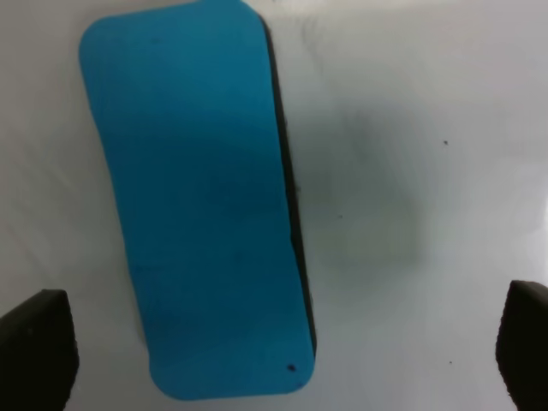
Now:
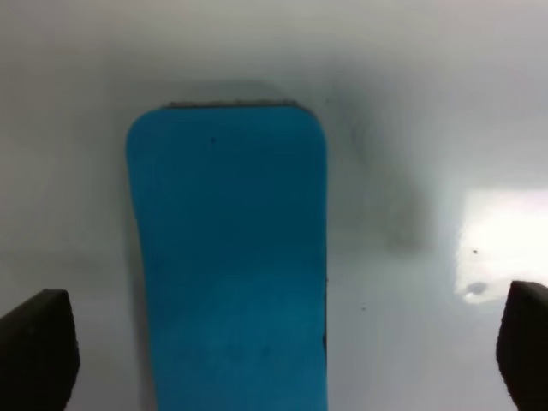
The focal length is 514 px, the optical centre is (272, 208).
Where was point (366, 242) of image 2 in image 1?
[326, 143]
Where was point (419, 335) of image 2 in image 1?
[392, 233]
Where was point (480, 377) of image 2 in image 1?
[462, 273]
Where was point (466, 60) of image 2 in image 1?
out of view
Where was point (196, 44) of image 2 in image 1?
out of view
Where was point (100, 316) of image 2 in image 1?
[98, 254]
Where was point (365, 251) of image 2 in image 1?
[325, 152]
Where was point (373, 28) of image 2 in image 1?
out of view
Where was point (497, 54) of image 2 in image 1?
out of view
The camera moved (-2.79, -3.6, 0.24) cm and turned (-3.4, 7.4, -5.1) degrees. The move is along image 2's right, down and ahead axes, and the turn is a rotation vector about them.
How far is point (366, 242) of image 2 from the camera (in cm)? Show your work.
In image 1: (326, 143)
Lens distortion: small
Corrected for the turn = (326, 143) rotated by (3.4, -7.4, 5.1) degrees = (267, 114)
Disparity in y = 114 - 242 = -128 px
Pixels from centre = 114 - 208 = -94 px
Depth = (focal length * move down - pixels from centre * move ahead) / disparity = (514 * (-3.6) - (-94) * 0.24) / (-128) = (-1850.4 - (-22.56)) / (-128) = -1827.84 / (-128) = 14.3 cm
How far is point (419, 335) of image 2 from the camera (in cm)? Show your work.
In image 1: (392, 233)
Lens distortion: small
Corrected for the turn = (392, 233) rotated by (3.4, -7.4, 5.1) degrees = (322, 210)
Disparity in y = 210 - 335 = -125 px
Pixels from centre = 210 - 208 = 2 px
Depth = (focal length * move down - pixels from centre * move ahead) / disparity = (514 * (-3.6) - 2 * 0.24) / (-125) = (-1850.4 - 0.48) / (-125) = -1850.88 / (-125) = 14.8 cm
